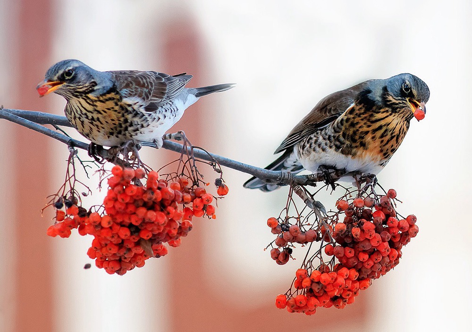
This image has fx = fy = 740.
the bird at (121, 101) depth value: 33.3 inches
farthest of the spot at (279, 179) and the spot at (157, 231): the spot at (279, 179)
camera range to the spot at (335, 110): 40.5 inches
